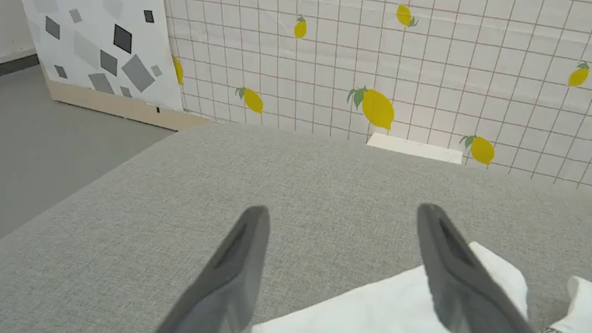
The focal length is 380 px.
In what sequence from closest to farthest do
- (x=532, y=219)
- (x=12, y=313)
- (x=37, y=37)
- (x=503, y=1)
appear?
(x=12, y=313) < (x=532, y=219) < (x=503, y=1) < (x=37, y=37)

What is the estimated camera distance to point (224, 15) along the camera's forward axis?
3.140ft

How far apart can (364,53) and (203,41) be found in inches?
16.67

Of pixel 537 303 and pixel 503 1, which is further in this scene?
pixel 503 1

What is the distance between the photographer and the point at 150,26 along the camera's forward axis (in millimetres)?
1055

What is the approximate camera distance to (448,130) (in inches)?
33.88

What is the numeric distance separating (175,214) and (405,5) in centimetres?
67.7

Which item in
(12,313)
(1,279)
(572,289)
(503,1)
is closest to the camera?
(572,289)

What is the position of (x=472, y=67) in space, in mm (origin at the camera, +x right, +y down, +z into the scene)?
(369, -207, 778)

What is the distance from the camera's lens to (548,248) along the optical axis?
264 millimetres

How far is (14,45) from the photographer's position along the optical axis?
63.32 inches

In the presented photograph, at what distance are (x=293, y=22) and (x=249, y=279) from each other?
880mm

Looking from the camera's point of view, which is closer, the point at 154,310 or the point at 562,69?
the point at 154,310

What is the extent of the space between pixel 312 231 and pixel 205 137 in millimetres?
213

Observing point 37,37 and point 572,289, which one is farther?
point 37,37

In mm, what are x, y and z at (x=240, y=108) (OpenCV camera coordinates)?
(-150, -160, 1073)

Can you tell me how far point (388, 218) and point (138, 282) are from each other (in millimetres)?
182

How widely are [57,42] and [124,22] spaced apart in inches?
11.77

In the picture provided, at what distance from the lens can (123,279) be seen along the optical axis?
24.9 centimetres

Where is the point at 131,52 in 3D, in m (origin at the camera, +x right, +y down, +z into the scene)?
(-0.461, -0.320, 1.126)

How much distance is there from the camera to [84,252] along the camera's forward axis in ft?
0.900

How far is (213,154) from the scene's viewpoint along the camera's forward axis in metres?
0.403

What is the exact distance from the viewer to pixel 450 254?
8.9 cm
